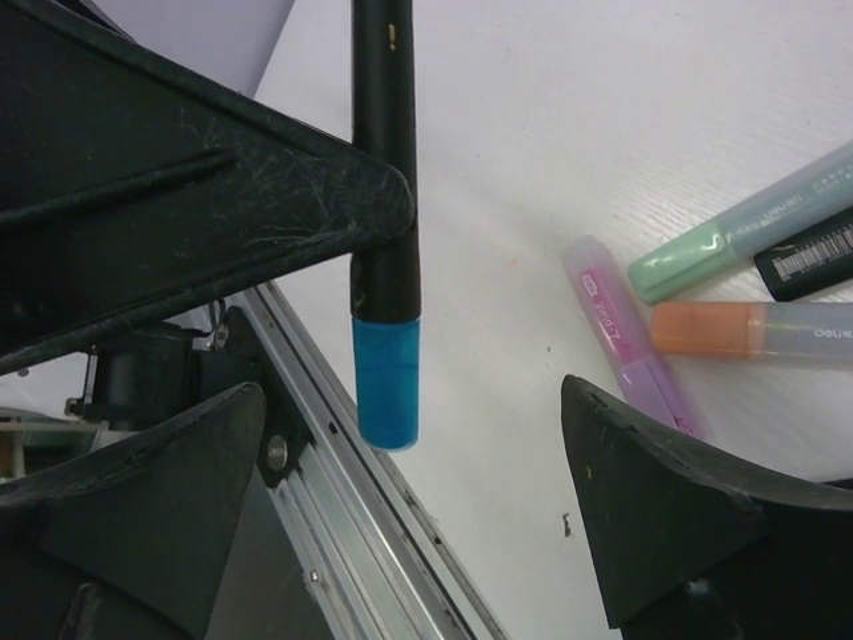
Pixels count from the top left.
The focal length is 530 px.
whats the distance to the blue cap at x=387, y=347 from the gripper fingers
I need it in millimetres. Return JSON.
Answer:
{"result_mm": 34}
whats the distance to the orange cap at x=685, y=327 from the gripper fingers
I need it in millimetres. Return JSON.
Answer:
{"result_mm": 142}
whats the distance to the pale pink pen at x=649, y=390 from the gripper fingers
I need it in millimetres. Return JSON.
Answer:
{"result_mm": 136}
